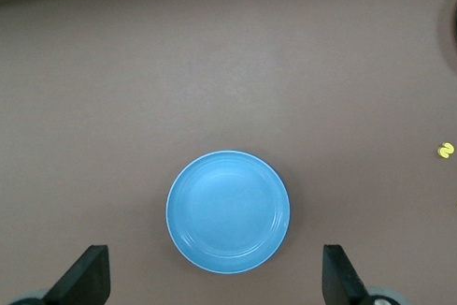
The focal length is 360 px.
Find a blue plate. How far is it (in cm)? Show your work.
Position in the image: (228, 200)
Opposite edges: (166, 212), (289, 212)
Size in the image = 289 - 166 = 123 px
True size ~ 19.7 cm
Depth = focal length * true size / size in the image = 360 * 19.7 / 123 = 57.7 cm
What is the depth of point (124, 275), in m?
0.598
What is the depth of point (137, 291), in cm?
59.8
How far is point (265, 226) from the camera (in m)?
0.598
